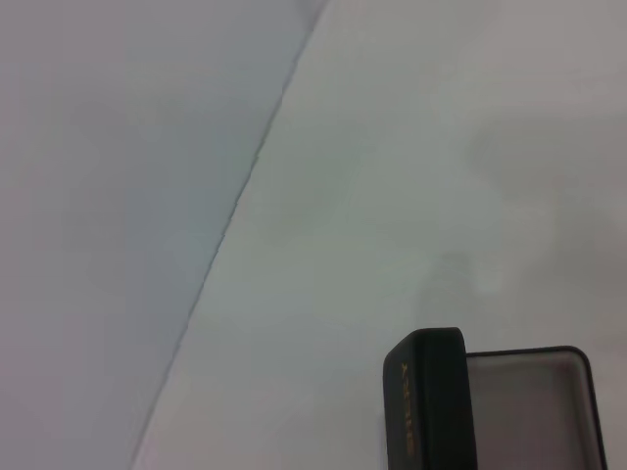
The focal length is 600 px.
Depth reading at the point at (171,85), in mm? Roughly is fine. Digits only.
411

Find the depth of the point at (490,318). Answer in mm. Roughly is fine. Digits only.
357

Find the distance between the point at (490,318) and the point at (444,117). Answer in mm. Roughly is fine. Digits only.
152

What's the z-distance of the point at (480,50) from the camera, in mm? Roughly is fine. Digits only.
439

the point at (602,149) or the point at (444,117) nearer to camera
point at (602,149)

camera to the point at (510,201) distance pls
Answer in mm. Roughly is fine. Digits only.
380

